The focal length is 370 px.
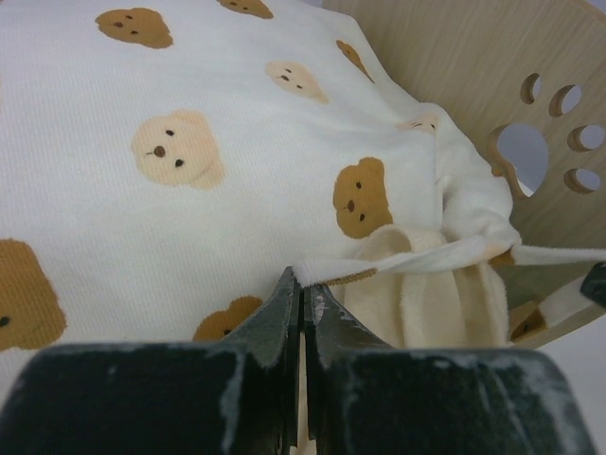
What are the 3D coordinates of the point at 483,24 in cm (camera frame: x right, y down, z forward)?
(11.5, -13.3, 24.1)

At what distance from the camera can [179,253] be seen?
0.143 meters

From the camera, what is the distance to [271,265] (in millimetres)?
157

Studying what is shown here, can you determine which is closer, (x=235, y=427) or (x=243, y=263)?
(x=235, y=427)

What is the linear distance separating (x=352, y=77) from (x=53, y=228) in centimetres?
18.6

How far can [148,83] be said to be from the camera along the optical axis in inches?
6.61

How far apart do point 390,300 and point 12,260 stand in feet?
0.465

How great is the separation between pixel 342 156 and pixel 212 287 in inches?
3.44

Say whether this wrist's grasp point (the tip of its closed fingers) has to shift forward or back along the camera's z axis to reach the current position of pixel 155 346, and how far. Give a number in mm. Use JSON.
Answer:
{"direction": "back", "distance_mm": 115}

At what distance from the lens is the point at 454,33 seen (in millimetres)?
263

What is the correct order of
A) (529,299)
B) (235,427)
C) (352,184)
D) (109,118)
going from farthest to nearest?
1. (529,299)
2. (352,184)
3. (109,118)
4. (235,427)

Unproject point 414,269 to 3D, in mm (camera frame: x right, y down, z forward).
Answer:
(43, 18, 152)

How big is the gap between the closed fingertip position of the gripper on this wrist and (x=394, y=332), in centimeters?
4.7

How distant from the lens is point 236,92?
0.595ft

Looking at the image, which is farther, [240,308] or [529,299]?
[529,299]

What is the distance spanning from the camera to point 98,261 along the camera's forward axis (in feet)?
0.446

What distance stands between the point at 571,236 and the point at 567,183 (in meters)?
0.032

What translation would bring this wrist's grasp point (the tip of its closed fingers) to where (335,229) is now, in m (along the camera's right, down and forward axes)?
(0.015, -0.018, 0.021)

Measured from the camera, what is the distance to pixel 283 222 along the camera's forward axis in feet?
0.531

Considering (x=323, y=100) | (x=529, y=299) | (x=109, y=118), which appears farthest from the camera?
(x=529, y=299)

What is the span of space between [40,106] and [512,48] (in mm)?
255

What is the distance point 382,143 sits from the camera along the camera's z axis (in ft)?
0.653

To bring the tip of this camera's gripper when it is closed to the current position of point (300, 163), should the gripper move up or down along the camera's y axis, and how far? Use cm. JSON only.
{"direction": "up", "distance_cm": 4.8}

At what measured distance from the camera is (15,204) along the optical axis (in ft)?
0.430

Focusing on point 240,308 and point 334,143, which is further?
point 334,143

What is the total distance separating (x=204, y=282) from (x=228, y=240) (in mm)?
19

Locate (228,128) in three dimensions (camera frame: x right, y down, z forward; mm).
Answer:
(-37, -45, 169)
